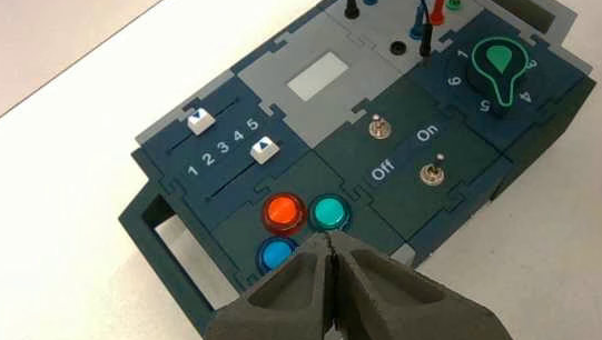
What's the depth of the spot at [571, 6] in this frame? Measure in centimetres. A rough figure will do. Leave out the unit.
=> 51
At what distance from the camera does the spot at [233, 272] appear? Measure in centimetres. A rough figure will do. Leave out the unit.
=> 34
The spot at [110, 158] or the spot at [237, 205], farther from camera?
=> spot at [110, 158]
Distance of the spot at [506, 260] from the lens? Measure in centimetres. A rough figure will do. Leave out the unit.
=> 41
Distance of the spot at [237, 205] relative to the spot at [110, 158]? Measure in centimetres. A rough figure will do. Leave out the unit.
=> 21
